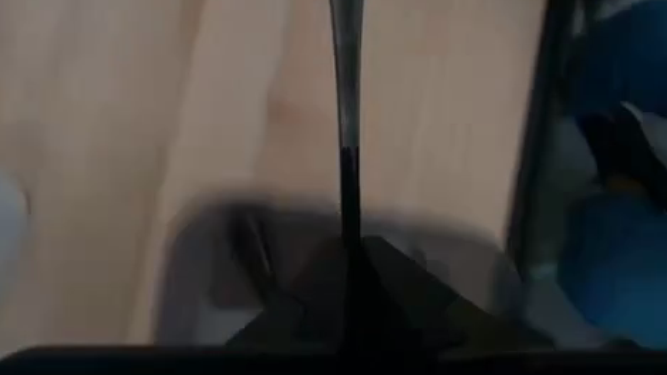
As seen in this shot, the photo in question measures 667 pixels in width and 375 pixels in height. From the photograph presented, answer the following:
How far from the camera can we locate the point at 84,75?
0.805ft

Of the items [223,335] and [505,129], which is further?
[505,129]

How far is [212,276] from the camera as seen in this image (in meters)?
0.252

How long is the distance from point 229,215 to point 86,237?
0.255 feet

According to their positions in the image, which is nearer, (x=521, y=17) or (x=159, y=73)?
(x=159, y=73)

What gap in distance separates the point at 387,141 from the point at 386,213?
0.138 ft

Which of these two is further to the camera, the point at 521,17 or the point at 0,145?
the point at 521,17

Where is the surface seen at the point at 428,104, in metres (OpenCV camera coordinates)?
(0.056, -0.049, 0.272)

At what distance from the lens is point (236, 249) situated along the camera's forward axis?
0.836 ft

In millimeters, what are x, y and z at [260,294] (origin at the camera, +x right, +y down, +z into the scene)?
(-40, 60, 256)

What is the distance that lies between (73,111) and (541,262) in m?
0.282

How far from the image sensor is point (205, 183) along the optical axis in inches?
9.97

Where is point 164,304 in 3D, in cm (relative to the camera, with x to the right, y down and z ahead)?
(-9.2, 6.4, 24.9)

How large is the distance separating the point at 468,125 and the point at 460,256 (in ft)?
0.254

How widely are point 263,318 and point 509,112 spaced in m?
0.251

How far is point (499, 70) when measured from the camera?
279mm

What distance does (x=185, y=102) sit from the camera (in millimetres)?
253

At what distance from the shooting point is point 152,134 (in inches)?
9.83

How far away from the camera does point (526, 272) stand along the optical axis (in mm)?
279

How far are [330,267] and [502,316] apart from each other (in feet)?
0.735

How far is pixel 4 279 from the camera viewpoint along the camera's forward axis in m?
0.237
